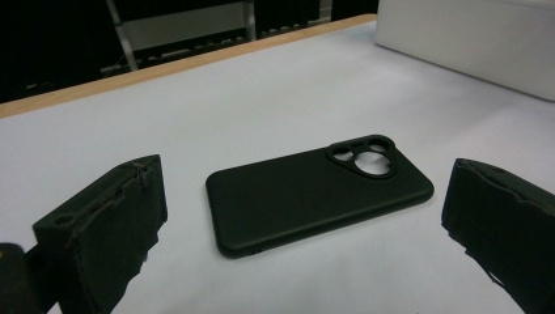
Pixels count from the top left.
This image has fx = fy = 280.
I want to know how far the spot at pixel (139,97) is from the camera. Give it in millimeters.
343 millimeters
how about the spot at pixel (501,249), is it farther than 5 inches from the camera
no
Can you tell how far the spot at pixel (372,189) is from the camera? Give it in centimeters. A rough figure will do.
21 centimeters
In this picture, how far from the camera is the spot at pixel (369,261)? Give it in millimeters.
175 millimeters
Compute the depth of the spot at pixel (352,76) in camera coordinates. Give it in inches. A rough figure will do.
15 inches
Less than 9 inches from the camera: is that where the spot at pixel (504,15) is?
no
